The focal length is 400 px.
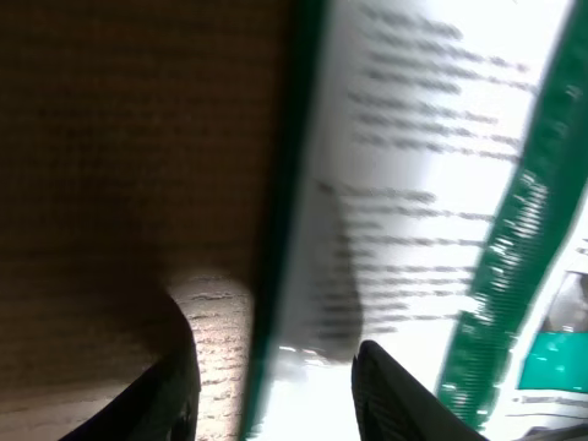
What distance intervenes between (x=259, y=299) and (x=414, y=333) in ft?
0.16

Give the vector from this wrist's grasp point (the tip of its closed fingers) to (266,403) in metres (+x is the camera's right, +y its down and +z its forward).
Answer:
(-0.001, 0.015, 0.011)

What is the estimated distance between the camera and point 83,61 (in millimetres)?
68

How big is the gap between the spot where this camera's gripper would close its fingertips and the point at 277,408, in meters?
0.02

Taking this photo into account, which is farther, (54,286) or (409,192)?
(409,192)

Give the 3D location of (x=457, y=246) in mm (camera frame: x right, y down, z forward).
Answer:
(45, 7, 111)

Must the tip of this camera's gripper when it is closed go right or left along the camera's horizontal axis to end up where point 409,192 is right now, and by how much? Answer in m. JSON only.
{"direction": "right", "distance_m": 0.035}

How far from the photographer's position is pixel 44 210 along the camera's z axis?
7.3 centimetres

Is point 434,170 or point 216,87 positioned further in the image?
point 434,170

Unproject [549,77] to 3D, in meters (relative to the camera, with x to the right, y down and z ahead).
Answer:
(0.064, -0.036, 0.103)

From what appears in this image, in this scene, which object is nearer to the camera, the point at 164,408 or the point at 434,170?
the point at 164,408

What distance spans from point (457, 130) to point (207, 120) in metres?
0.06

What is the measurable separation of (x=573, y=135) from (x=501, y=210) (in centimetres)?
2.8

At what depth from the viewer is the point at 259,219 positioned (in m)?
0.09

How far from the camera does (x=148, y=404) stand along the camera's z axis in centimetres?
6.4

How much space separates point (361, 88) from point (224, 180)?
3.6 centimetres

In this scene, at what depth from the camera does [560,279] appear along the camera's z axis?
12.7 centimetres

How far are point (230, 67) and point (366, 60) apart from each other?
0.03 metres

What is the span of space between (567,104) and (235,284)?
0.322 ft

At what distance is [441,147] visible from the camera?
0.10 meters

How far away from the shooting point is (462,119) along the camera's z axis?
0.10 m

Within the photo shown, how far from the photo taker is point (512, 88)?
0.10m

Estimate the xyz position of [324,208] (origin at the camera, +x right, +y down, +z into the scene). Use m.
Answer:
(0.007, -0.003, 0.095)

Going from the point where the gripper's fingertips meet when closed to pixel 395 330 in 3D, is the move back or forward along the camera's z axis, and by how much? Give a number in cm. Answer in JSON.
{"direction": "forward", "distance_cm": 1.8}

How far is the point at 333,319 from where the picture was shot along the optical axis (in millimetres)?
105
